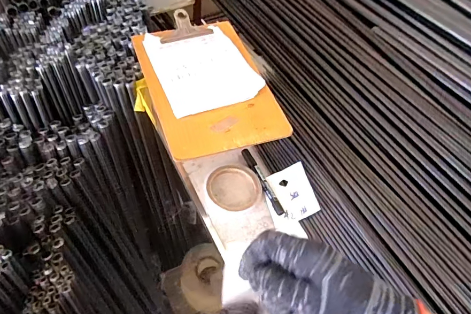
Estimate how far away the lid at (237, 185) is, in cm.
58.6
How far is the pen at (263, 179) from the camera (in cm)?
59.7
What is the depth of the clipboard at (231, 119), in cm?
56.6
